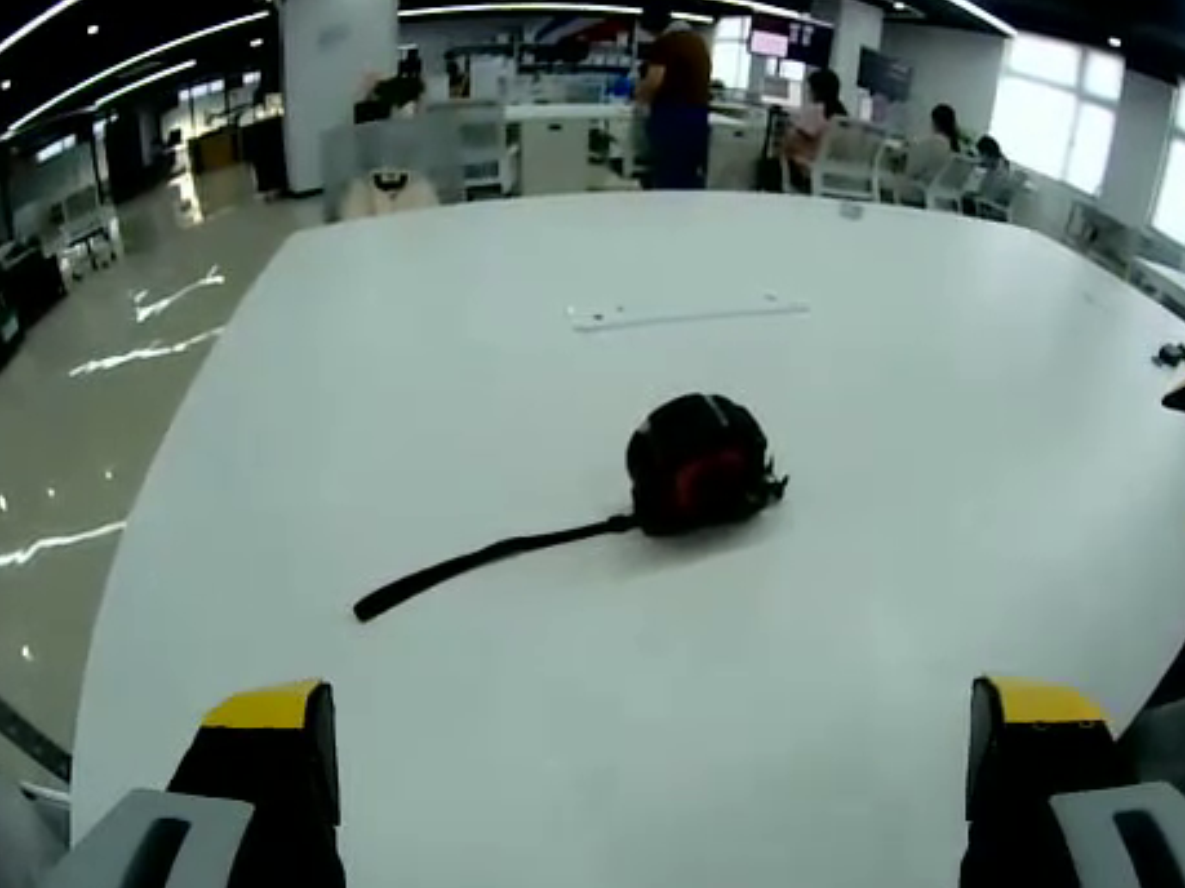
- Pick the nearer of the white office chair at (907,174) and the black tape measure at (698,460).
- the black tape measure
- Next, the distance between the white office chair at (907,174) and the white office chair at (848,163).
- 65.2 cm
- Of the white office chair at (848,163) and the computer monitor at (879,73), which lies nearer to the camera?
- the white office chair
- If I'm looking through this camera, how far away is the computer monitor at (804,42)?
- 306.1 cm
